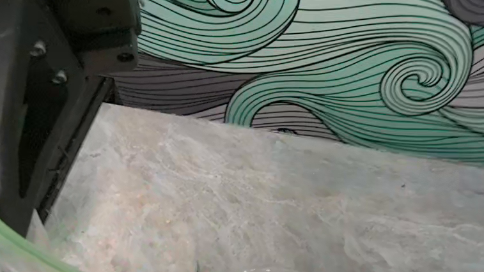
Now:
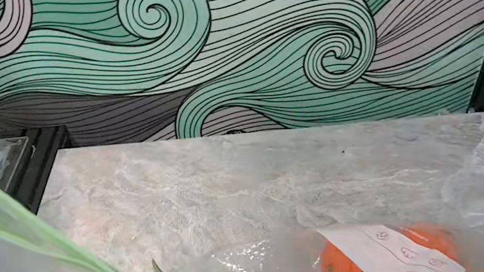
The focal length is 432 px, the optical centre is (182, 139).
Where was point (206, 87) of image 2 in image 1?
[271, 77]
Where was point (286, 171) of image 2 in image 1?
[339, 191]
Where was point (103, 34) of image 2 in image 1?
out of view
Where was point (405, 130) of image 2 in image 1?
[472, 180]
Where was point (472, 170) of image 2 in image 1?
out of view
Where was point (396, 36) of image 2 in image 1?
out of view
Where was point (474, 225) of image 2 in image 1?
out of view
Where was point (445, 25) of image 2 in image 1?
out of view
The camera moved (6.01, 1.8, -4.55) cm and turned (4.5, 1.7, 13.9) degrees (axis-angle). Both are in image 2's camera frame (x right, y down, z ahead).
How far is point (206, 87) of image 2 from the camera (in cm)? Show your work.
In image 1: (271, 77)
Lens distortion: small, but non-square pixels can throw off triangulation
Depth: about 74.2 cm
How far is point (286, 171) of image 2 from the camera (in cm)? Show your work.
In image 1: (339, 191)
Lens distortion: small
With the camera's turn undone = (339, 191) rotated by (-4.5, -1.7, -13.9) degrees = (338, 187)
Disparity in x = 338 - 286 = 52 px
Pixels from centre = 338 - 182 = 156 px
Depth = (focal length * move right - pixels from centre * move ahead) / disparity = (432 * 6.01 - 156 * (-4.55)) / 52 = (2596.32 - (-709.8)) / 52 = 3306.12 / 52 = 63.6 cm
